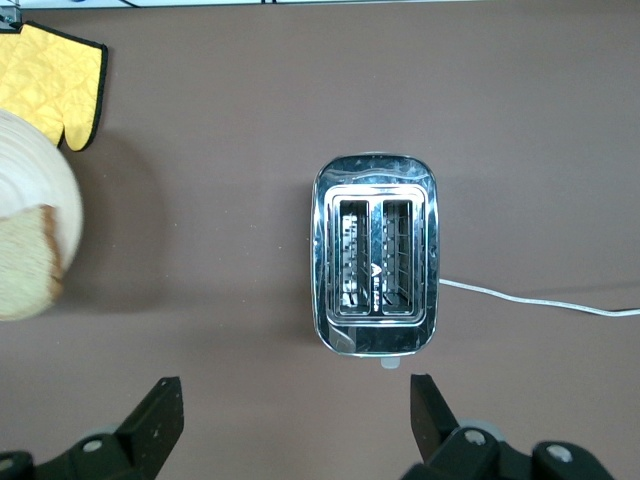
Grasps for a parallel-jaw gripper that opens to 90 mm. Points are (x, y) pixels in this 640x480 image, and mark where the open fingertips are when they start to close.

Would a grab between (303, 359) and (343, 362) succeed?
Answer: No

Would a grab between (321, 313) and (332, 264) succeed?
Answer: No

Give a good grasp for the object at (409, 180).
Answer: [[304, 233], [349, 236]]

